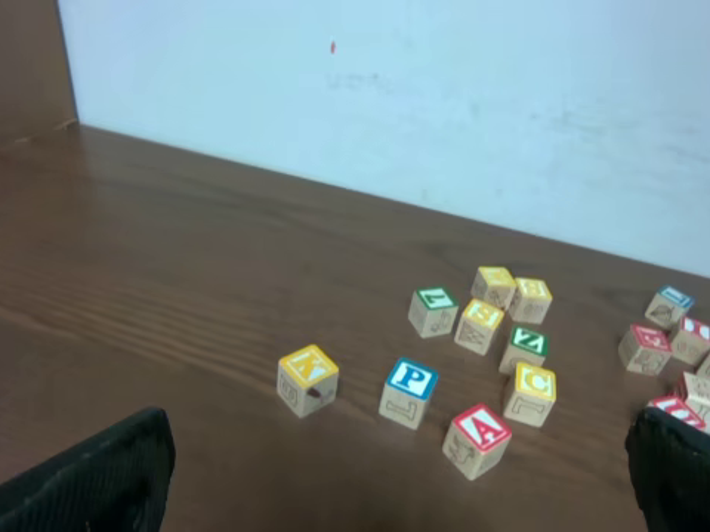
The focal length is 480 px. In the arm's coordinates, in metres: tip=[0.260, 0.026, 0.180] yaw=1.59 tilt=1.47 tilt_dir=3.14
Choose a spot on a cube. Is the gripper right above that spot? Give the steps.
Cube: at (477, 435)
Where the gripper would land: below the image
Error right in the image ≈ 0.082 m
Error up in the image ≈ 0.134 m
Image right, in the arm's axes = (cos(yaw), sin(yaw)) = (cos(1.59), sin(1.59)) = (-0.019, 1.000)
Image up, in the arm's axes = (-sin(yaw), cos(yaw)) = (-1.000, -0.019)
Move = error right · image right + error up · image up = 0.082 · (-0.019, 1.000) + 0.134 · (-1.000, -0.019) = (-0.136, 0.079) m
Target = tip + move = (0.260, 0.026) + (-0.136, 0.079) = (0.124, 0.105) m
Distance to move = √((-0.136)² + 0.079²) = 0.157 m
Lined up (within 0.02 m)? 0.157 ≥ 0.02, so no
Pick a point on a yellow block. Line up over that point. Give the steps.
Yellow block: at (309, 367)
Where the gripper would land: below the image
Error right in the image ≈ -0.028 m
Error up in the image ≈ 0.174 m
Image right, in the arm's axes = (cos(yaw), sin(yaw)) = (cos(1.59), sin(1.59)) = (-0.019, 1.000)
Image up, in the arm's axes = (-sin(yaw), cos(yaw)) = (-1.000, -0.019)
Move = error right · image right + error up · image up = -0.028 · (-0.019, 1.000) + 0.174 · (-1.000, -0.019) = (-0.173, -0.031) m
Target = tip + move = (0.260, 0.026) + (-0.173, -0.031) = (0.087, -0.005) m
Distance to move = √((-0.173)² + (-0.031)²) = 0.176 m
Lined up before moving (within 0.02 m)? 0.176 ≥ 0.02, so no
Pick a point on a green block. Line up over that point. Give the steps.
Green block: at (527, 339)
Where the gripper would land: below the image
Error right in the image ≈ 0.137 m
Error up in the image ≈ 0.233 m
Image right, in the arm's axes = (cos(yaw), sin(yaw)) = (cos(1.59), sin(1.59)) = (-0.019, 1.000)
Image up, in the arm's axes = (-sin(yaw), cos(yaw)) = (-1.000, -0.019)
Move = error right · image right + error up · image up = 0.137 · (-0.019, 1.000) + 0.233 · (-1.000, -0.019) = (-0.236, 0.133) m
Target = tip + move = (0.260, 0.026) + (-0.236, 0.133) = (0.024, 0.159) m
Distance to move = √((-0.236)² + 0.133²) = 0.271 m
Lined up before moving (within 0.02 m)? 0.271 ≥ 0.02, so no
